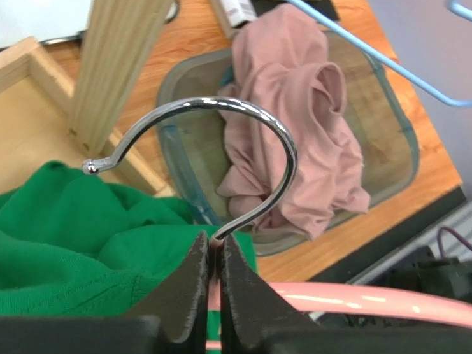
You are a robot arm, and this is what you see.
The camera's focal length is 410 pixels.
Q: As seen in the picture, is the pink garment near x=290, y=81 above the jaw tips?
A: Yes
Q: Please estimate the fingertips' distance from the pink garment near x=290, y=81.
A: 0.343 m
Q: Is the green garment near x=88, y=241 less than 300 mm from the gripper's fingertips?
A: Yes
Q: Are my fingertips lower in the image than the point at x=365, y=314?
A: No
